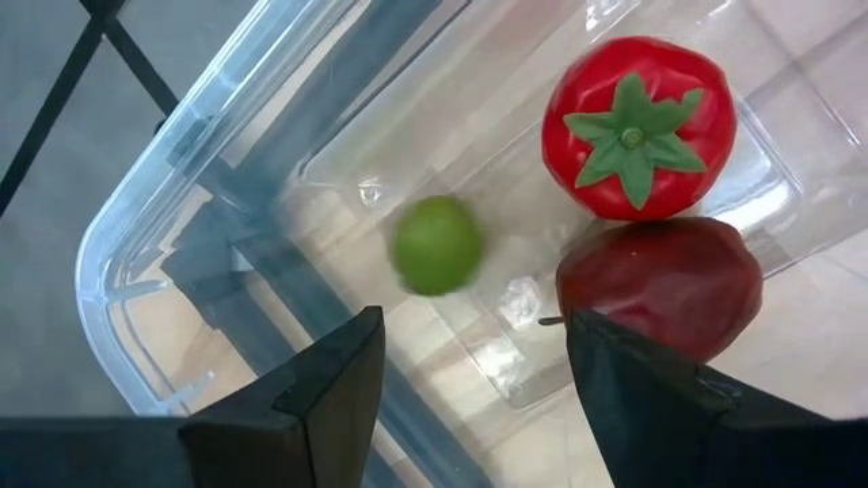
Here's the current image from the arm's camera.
If the camera were centred on the green lime and should pan to centre the red tomato at pixel (638, 128), which pan direction would be an error, right or left?
Answer:
left
If this picture were rotated 180 degrees, would the dark red fruit at pixel (662, 282) end up to the left or right of the green lime?
Answer:
left
